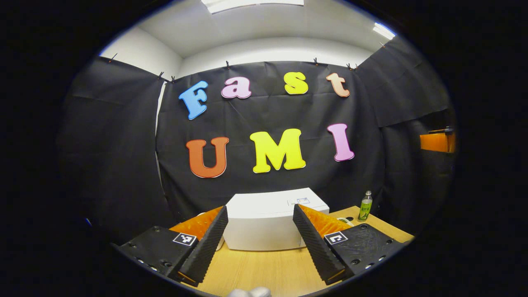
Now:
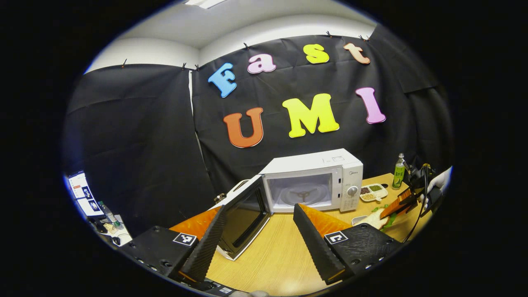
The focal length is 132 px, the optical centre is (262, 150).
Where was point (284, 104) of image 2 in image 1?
[251, 136]
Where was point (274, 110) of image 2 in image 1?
[240, 142]
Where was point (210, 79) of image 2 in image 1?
[181, 96]
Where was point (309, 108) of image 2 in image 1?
[277, 143]
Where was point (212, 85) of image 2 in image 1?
[181, 103]
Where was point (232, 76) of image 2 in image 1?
[204, 98]
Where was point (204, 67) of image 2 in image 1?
[179, 81]
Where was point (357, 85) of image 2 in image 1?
[330, 120]
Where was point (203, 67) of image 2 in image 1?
[179, 81]
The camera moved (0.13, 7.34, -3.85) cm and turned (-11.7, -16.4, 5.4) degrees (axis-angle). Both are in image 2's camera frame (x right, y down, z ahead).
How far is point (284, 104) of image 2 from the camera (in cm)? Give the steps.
Same point in image 1: (251, 136)
Lens distortion: too large to triangulate
Depth ≈ 82.6 cm
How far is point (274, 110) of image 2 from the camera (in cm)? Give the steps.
Same point in image 1: (240, 142)
Lens distortion: too large to triangulate
Depth ≈ 84.9 cm
